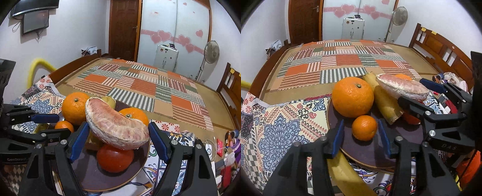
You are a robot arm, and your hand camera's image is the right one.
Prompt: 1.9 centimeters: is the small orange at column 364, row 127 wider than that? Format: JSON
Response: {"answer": true}

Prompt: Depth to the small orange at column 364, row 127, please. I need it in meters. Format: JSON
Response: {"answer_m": 0.116}

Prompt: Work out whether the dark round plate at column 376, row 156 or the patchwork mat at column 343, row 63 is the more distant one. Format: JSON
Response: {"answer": "patchwork mat"}

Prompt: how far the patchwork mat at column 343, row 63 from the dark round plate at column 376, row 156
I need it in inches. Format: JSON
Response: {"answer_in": 24.5}

